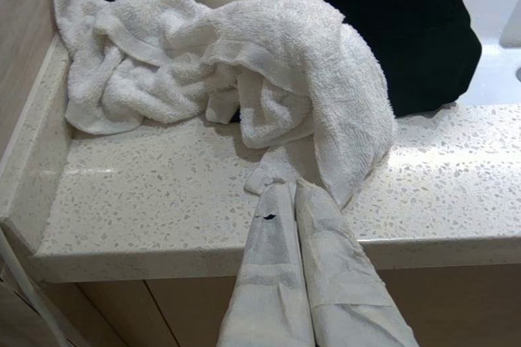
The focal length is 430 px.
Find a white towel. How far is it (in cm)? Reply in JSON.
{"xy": [207, 33], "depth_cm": 34.0}
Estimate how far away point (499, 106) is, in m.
0.37
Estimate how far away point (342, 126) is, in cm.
28.4
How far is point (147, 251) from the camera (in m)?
0.29
